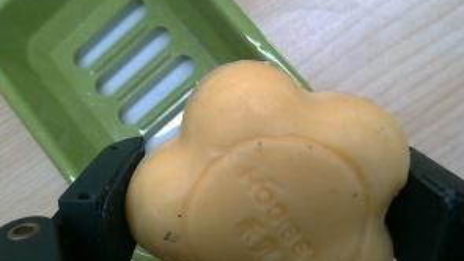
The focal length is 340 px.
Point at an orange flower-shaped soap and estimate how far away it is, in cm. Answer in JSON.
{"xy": [260, 194], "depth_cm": 6.6}
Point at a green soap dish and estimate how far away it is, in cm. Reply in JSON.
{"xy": [103, 38], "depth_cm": 16.0}
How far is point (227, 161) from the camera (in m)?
0.07
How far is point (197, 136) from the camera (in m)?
0.07
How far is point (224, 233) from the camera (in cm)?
6.8
